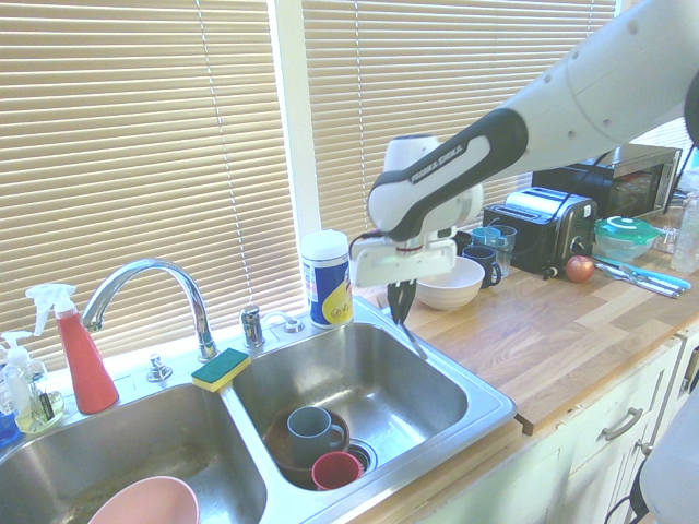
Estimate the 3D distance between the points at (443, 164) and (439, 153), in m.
0.01
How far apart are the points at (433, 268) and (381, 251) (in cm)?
11.5
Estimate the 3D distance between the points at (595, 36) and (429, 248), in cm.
41.4
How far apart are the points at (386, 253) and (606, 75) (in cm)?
42.4
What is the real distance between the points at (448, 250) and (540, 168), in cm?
31.8
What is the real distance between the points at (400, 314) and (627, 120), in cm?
50.7
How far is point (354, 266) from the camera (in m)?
0.73
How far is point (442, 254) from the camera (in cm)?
78.0
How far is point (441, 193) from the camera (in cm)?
51.0
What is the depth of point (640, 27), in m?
0.35
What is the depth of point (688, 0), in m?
0.34
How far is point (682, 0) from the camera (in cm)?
33.9
